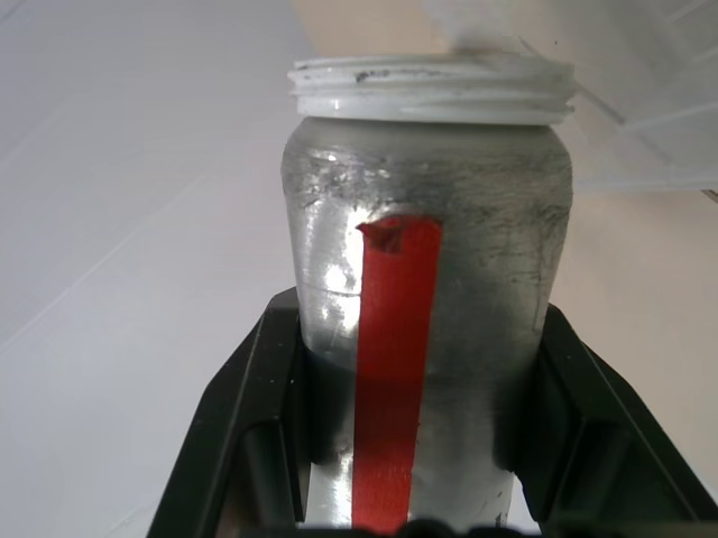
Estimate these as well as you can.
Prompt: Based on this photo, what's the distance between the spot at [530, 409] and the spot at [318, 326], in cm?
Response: They're about 3.8 cm apart.

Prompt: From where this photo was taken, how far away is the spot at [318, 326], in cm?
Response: Its depth is about 6.6 cm.

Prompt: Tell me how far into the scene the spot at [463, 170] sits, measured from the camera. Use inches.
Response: Maybe 2.2 in.

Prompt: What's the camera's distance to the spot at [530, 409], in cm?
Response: Depth: 7.4 cm.

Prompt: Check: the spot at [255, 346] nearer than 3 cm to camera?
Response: no

